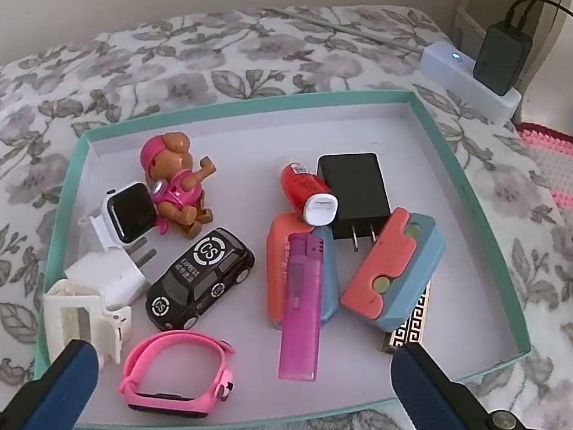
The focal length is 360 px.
1. To reach the white clip, does the red tube need to go left or right, judging by the image?
left
2. left or right: which way does the lighter go to reach the white clip?
left
3. Considering only the image's vertical axis, to reach the red tube, which way does the orange case near <277, 259> need to move?
up
4. Is the black charger down or up from the white clip, going by the image?
up
5. which way does the lighter move in the image to get to the tray near <490, 247>, up or down?
up
6. To get to the tray near <490, 247> in this view, which way must the white clip slide, left or right?
right
